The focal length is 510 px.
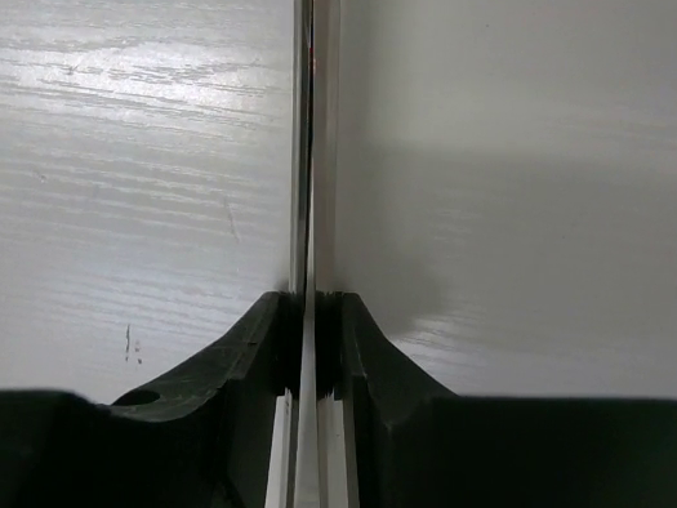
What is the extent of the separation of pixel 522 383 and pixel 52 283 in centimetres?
14.9

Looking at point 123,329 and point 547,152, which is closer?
point 547,152

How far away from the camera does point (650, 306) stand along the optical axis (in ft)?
0.478

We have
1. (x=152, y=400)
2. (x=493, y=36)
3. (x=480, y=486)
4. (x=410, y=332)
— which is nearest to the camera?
(x=480, y=486)

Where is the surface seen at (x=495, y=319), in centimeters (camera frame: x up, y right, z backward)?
(-1.9, 4.6, -15.0)

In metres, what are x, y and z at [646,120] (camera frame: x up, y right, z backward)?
(0.034, 0.079, -0.129)

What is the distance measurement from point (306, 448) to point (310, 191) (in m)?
0.082

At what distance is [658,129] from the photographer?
129 millimetres

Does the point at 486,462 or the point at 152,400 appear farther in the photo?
the point at 152,400

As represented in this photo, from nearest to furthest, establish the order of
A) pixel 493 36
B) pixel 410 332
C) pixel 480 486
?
pixel 480 486, pixel 493 36, pixel 410 332

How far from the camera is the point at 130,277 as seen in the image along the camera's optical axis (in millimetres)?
153

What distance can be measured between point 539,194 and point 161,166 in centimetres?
10.5

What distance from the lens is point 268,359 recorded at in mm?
103

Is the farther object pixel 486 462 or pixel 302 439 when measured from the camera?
pixel 302 439

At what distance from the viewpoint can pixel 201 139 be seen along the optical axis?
0.138 m

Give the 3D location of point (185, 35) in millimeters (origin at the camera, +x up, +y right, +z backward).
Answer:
(57, -40, -129)

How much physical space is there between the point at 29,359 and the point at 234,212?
8.9cm

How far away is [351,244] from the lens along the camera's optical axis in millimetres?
145

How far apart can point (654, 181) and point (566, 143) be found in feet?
0.085

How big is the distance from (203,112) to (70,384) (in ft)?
0.339

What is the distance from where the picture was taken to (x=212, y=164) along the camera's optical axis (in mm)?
140

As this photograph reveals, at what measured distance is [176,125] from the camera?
13.7 centimetres

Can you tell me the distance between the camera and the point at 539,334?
15.1 cm
